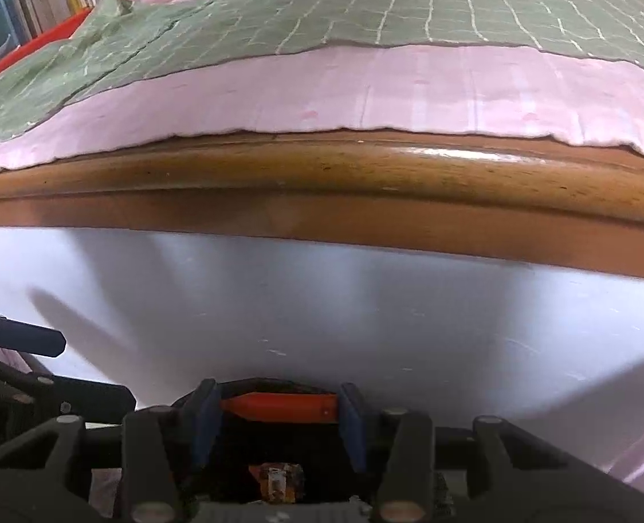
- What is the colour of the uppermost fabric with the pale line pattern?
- The uppermost fabric is green.
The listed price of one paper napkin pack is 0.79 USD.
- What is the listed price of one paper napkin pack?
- 0.79 USD.
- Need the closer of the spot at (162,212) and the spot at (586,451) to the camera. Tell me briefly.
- The spot at (162,212) is closest.
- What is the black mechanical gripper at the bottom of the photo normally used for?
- It is normally used for grasping and holding objects.
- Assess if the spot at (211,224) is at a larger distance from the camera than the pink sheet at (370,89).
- Yes
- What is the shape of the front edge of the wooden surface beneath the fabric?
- Gently curved and rounded.
